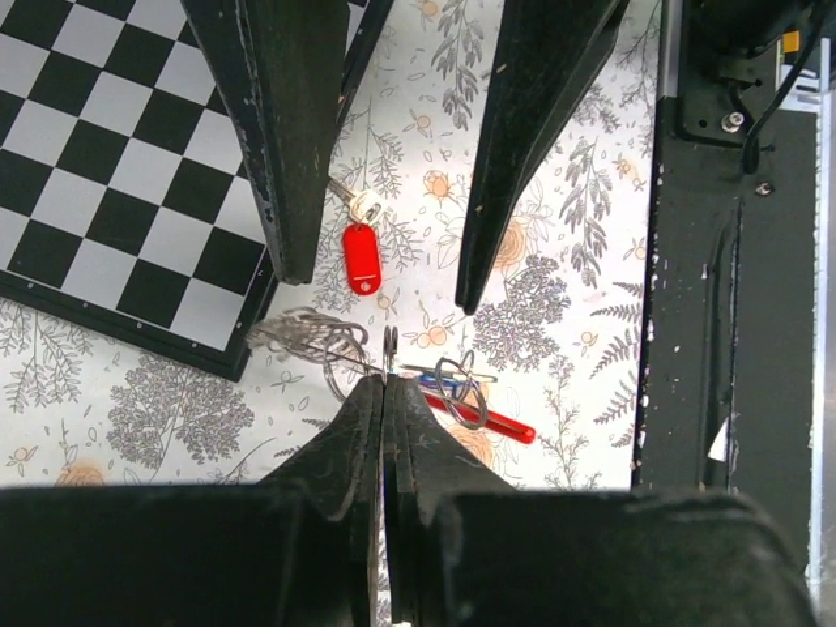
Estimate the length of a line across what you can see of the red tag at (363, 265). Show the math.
Physical size ≈ 4.8 cm
Edges: (359, 223), (366, 294)
Size in the image = √((366 − 359)² + (294 − 223)²) = 71 px
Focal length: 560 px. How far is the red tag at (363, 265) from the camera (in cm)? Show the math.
Distance from the camera = focal length × physical size / size in the image = 560 × 4.8 / 71 = 37.9 cm
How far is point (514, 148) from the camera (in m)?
0.103
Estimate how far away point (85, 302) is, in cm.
33.9
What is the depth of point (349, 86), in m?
0.374
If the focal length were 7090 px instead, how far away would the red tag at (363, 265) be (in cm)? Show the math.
Distance from the camera = focal length × physical size / size in the image = 7090 × 4.8 / 71 = 479.3 cm
